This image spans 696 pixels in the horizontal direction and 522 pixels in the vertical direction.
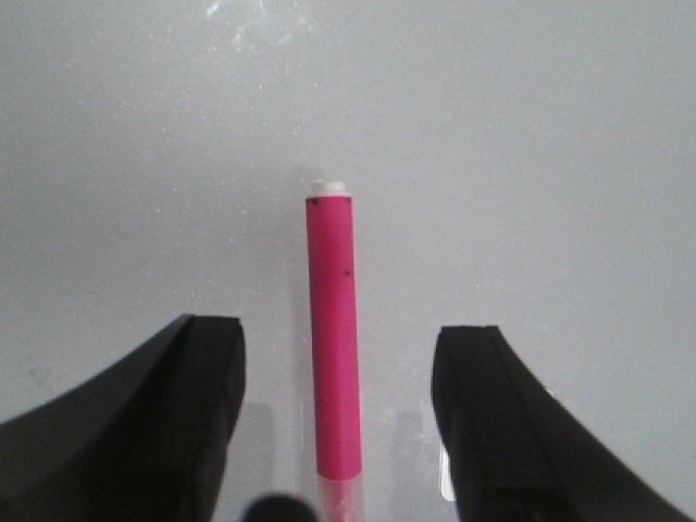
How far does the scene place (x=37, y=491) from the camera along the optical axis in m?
0.062

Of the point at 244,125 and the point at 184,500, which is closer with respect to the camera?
the point at 184,500

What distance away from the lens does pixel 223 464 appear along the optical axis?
96 mm

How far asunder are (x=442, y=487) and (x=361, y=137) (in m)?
0.128

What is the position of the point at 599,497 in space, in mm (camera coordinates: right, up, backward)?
(32, -33, -68)

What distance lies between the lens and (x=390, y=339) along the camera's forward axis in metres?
0.189

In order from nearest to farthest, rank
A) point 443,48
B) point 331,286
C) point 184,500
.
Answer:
point 184,500
point 331,286
point 443,48

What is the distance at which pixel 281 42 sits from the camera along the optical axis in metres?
0.187

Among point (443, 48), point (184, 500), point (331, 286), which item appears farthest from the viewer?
point (443, 48)

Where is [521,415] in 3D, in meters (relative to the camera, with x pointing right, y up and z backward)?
(0.027, -0.028, -0.085)

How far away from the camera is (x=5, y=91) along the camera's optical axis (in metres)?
0.176

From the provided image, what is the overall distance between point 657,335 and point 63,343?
211mm

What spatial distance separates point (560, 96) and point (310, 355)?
0.131m

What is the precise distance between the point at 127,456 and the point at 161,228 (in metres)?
0.116

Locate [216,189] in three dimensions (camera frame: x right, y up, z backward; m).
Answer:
(-0.045, 0.016, -0.183)

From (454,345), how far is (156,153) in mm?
125

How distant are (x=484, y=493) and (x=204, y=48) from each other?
163 millimetres

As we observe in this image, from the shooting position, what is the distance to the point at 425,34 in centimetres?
19.3

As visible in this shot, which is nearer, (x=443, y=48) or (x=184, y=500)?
(x=184, y=500)

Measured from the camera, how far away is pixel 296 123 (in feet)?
0.612

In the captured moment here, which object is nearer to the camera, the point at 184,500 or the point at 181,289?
the point at 184,500

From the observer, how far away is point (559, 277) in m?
0.197

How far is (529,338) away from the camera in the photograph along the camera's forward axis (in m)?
0.195
